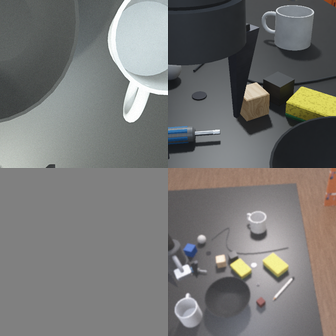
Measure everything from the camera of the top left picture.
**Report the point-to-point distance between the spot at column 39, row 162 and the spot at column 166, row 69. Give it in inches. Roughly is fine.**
7 inches

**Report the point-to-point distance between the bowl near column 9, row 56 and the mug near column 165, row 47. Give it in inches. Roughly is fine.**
7 inches

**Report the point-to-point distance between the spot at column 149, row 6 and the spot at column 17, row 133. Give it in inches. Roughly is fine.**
8 inches

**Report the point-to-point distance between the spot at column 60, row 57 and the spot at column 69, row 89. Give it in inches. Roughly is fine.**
2 inches

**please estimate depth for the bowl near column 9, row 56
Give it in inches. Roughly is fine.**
10 inches

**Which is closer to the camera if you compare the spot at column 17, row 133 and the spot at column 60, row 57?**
the spot at column 60, row 57

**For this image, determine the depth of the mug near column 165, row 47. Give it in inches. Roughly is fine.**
10 inches

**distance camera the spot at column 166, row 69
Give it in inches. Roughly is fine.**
10 inches

